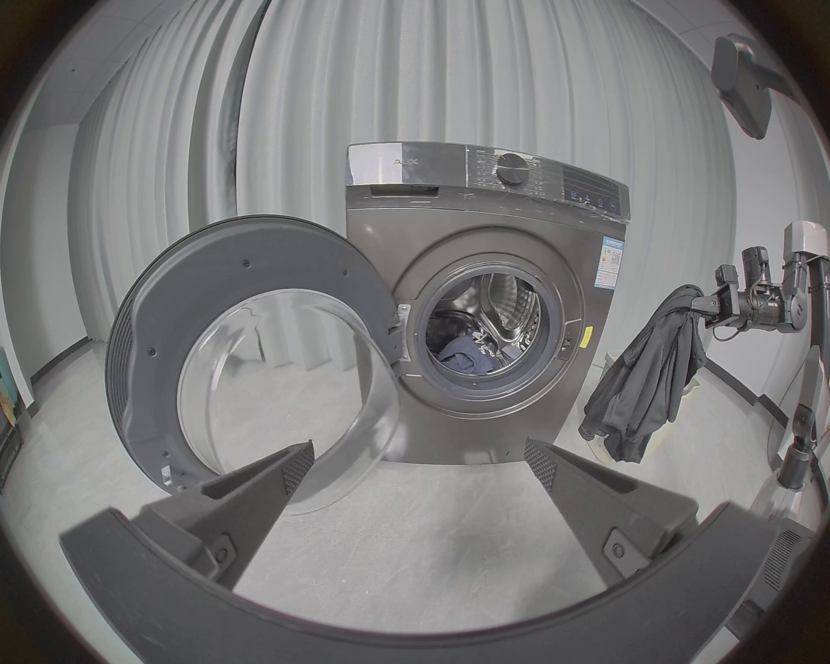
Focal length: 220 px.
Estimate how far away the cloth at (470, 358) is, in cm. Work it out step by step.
Actual size ≈ 14.9 cm
Opposite edges: (446, 345), (493, 370)
Size in pixels = √((493 - 446)² + (370 - 345)²) = 53 px
Distance from the camera = focal length · actual size / size in pixels = 220 · 14.9 / 53 = 61.8 cm
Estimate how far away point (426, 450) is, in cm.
63.0
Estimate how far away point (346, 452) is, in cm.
35.8
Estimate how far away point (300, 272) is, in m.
0.247
